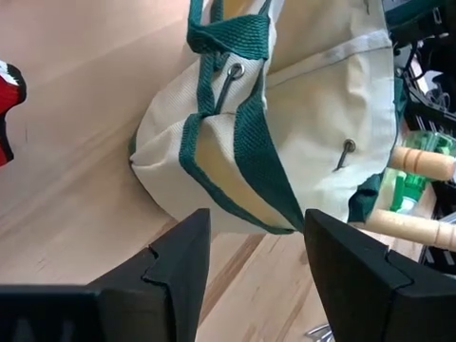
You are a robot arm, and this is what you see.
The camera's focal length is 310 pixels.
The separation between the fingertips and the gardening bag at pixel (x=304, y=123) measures 7.0 in.
